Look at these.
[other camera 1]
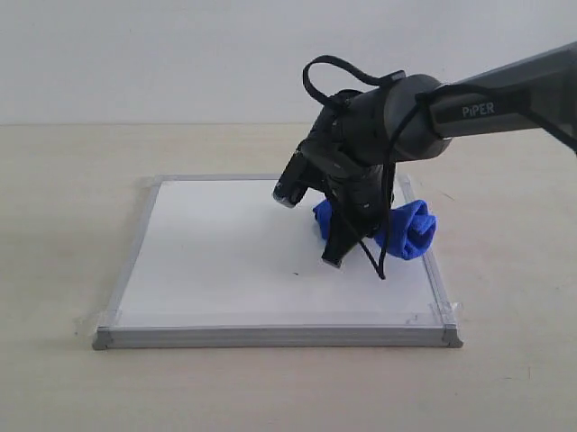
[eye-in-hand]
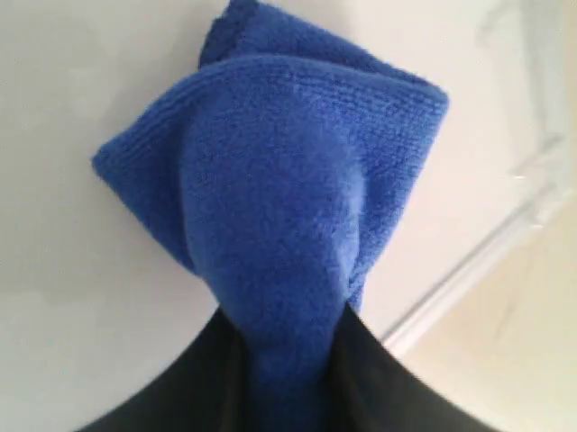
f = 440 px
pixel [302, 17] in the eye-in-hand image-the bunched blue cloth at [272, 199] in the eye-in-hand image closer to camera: bunched blue cloth at [272, 199] in the eye-in-hand image
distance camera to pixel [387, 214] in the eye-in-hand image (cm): 11.0
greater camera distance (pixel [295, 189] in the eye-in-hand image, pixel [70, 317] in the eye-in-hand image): pixel [70, 317] in the eye-in-hand image
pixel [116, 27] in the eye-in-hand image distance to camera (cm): 10.7
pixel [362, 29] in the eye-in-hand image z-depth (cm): 13.6
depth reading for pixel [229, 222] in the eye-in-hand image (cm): 8.7
